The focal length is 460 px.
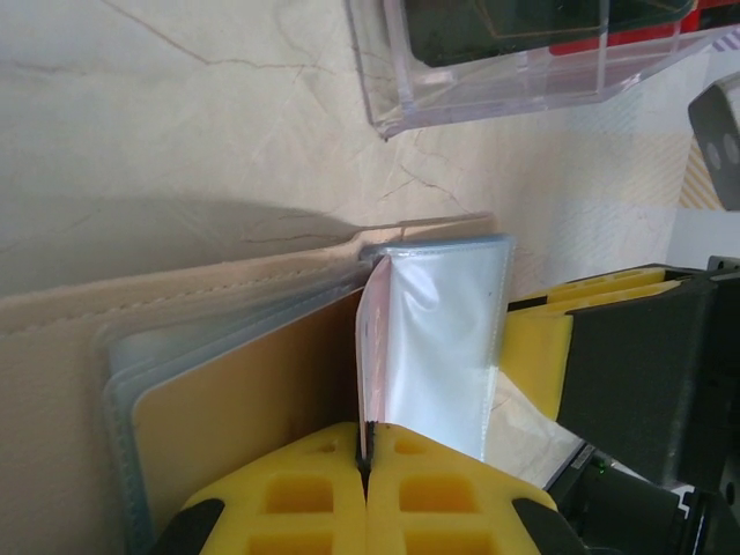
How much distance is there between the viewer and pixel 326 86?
0.096 meters

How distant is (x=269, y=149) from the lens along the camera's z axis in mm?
88

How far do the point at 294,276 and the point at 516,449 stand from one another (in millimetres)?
192

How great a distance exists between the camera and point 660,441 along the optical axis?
12.8 cm

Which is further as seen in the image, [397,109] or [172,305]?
[397,109]

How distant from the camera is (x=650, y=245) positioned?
1.357 feet

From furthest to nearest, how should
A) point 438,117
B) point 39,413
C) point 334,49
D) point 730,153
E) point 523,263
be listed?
point 523,263 > point 730,153 > point 438,117 > point 334,49 > point 39,413

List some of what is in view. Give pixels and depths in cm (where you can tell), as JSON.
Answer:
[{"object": "red card", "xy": [655, 35]}, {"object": "black card", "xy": [509, 23], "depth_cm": 9.3}]

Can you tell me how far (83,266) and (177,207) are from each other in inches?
0.68

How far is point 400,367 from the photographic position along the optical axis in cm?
12.7

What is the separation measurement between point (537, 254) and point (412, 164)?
0.108 metres

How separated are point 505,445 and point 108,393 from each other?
20.0 cm

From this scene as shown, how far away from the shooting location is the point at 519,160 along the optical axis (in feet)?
0.566

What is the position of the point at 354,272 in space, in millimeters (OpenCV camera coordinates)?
(-2, -2, 114)

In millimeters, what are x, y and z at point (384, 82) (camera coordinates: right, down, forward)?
(5, -47, 108)

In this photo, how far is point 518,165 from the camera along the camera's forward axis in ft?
0.566

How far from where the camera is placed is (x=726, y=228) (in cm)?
52.4

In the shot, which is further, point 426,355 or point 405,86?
point 426,355
